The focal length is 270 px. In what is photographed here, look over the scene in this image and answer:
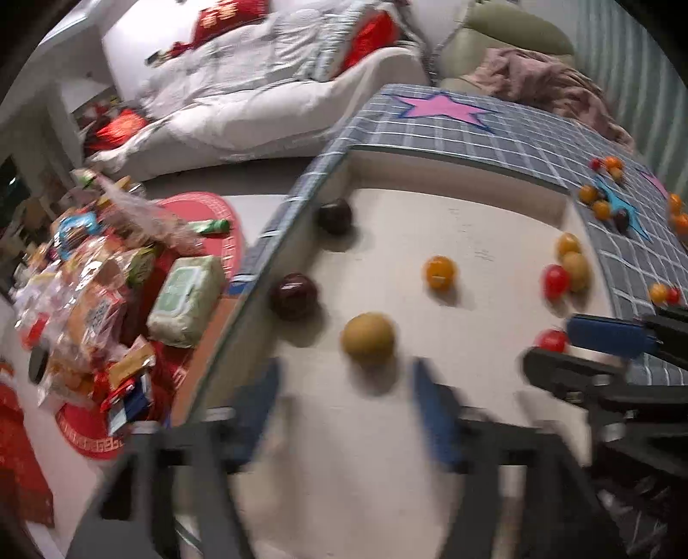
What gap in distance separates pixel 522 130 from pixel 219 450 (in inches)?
20.31

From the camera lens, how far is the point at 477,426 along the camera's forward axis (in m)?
0.066

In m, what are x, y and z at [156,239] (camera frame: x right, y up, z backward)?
(-0.408, 0.118, -0.454)

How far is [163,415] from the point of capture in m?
0.284

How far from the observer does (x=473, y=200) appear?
200 millimetres

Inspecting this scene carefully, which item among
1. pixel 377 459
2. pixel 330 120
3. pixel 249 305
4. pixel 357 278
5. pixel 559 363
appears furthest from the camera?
pixel 330 120

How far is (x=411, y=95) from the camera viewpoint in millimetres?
408

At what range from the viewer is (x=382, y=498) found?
94 mm

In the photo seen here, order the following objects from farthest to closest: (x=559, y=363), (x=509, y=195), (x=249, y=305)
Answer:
(x=509, y=195) > (x=249, y=305) > (x=559, y=363)

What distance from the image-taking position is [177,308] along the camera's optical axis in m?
0.341

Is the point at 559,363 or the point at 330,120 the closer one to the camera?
the point at 559,363

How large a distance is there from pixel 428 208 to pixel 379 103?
1.024ft

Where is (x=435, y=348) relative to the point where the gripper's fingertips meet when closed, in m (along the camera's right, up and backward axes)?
(0.047, 0.006, -0.003)

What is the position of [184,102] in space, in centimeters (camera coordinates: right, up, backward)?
(-121.9, 143.5, -131.2)

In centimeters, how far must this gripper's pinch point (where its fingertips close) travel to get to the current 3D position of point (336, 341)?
1.6

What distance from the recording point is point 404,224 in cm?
18.8

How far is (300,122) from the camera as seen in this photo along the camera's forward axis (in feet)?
2.939

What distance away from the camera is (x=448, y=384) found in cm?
12.2

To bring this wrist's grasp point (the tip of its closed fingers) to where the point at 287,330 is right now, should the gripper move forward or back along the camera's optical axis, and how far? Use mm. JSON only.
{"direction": "forward", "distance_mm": 19}

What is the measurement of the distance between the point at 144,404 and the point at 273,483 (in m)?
0.295

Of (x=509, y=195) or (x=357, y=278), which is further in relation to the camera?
(x=509, y=195)

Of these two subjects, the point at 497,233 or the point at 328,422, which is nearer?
the point at 328,422

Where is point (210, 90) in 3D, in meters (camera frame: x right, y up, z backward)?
(-0.936, 1.398, -1.232)

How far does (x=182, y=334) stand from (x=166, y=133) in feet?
4.837

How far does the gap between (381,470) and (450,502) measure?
0.126ft

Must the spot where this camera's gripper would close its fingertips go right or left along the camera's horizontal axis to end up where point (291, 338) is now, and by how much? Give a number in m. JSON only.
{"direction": "left", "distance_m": 0.031}
